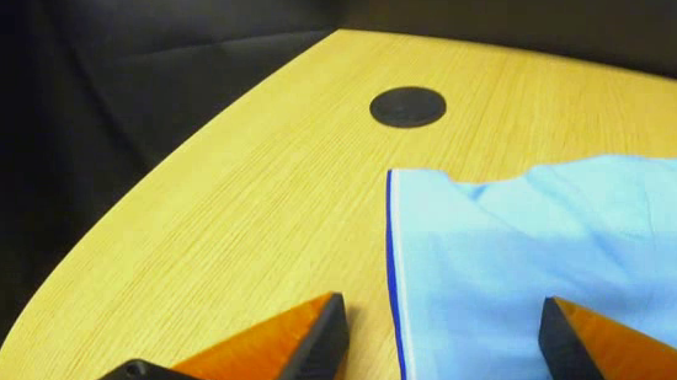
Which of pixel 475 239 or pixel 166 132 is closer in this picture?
pixel 475 239

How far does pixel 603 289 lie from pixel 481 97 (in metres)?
0.17

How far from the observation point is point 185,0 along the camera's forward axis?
0.36m

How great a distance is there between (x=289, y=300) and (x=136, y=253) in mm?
94

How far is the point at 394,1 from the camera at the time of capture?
0.31m

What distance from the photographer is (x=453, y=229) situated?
0.17 metres

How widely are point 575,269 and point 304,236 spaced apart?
0.401ft

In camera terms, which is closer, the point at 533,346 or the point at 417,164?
the point at 533,346

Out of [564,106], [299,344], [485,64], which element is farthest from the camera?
[485,64]

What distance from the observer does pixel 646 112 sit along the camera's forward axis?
0.683ft

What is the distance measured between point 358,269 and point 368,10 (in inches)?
10.91

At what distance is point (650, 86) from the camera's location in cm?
22.9

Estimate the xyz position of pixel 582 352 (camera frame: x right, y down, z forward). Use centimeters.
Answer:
(6.9, 6.0, 9.3)

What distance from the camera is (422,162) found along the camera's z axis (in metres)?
0.21

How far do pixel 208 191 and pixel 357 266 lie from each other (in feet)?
0.33

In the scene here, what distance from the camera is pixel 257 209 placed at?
0.20m

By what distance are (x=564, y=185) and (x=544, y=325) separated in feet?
0.30

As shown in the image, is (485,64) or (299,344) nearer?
(299,344)

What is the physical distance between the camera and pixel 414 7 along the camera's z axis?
305 millimetres

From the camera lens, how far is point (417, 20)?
1.031 feet

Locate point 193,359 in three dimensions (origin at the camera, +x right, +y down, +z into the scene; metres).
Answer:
(-0.049, 0.060, 0.107)

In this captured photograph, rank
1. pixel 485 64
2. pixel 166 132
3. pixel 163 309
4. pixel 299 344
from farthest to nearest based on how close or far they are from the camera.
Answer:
1. pixel 166 132
2. pixel 485 64
3. pixel 163 309
4. pixel 299 344

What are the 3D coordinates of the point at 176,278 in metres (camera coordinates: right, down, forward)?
(-0.079, 0.048, 0.173)
